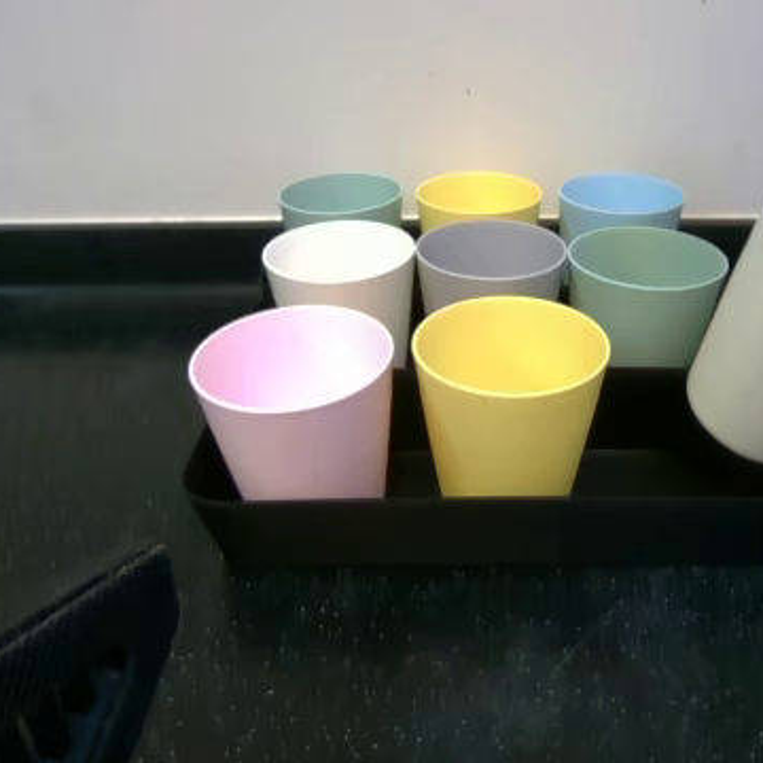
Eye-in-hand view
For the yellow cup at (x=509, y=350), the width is 0.06 meters.
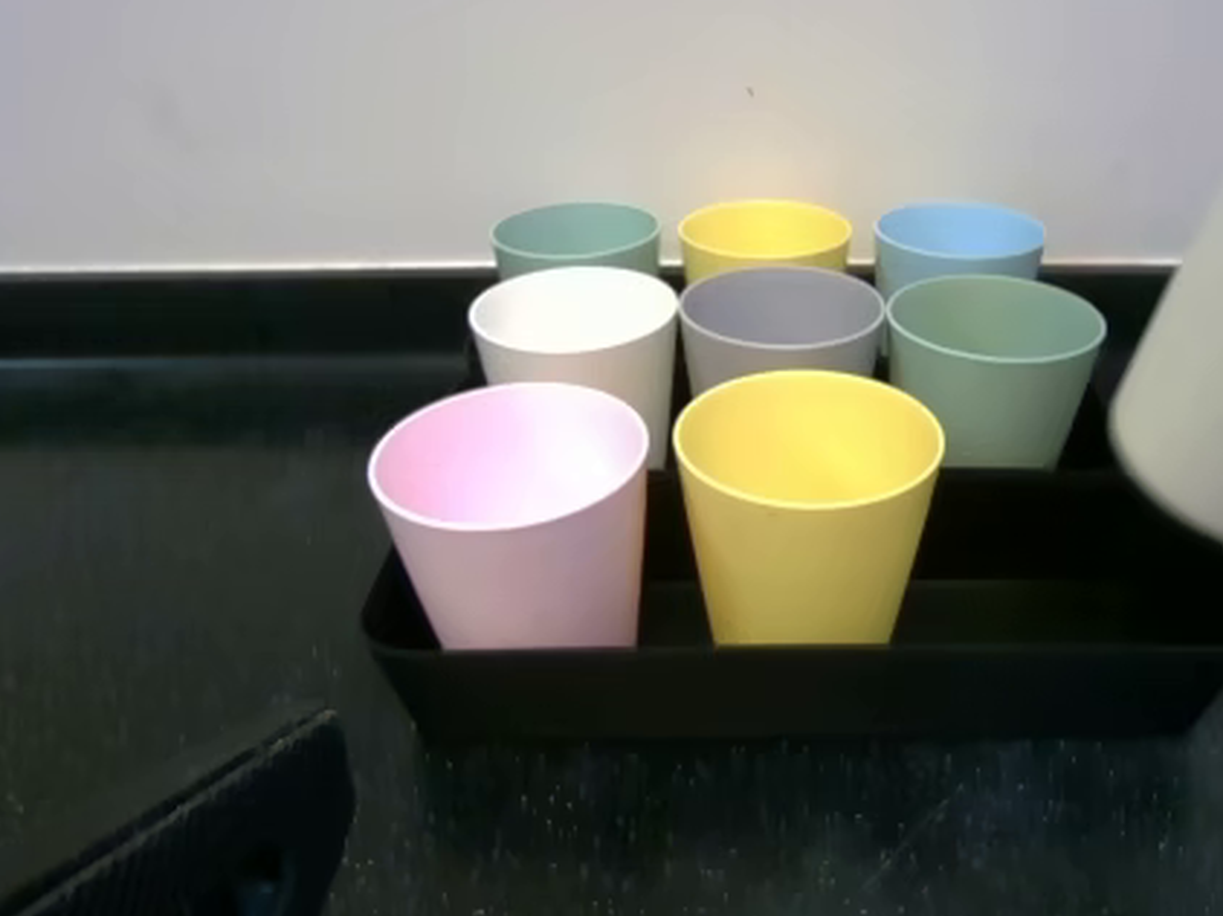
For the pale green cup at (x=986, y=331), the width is 0.06 meters.
